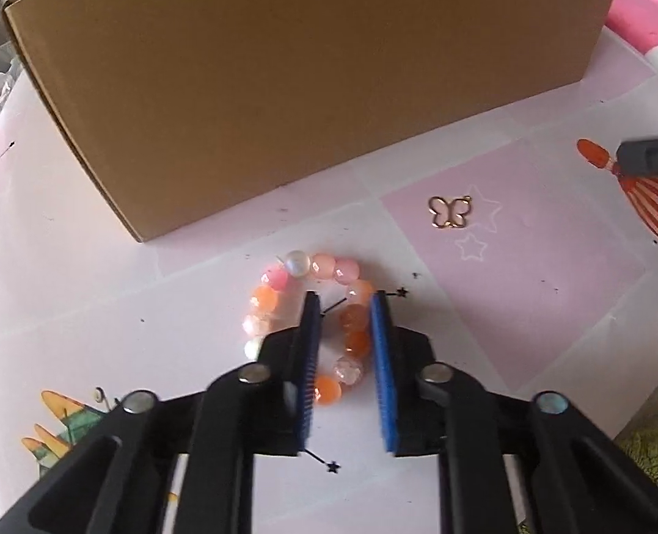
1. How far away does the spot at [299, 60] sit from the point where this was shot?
about 11.1 centimeters
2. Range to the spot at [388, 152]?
about 17.1 centimeters
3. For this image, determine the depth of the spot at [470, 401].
about 6.9 centimeters
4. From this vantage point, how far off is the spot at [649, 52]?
about 22.8 centimeters
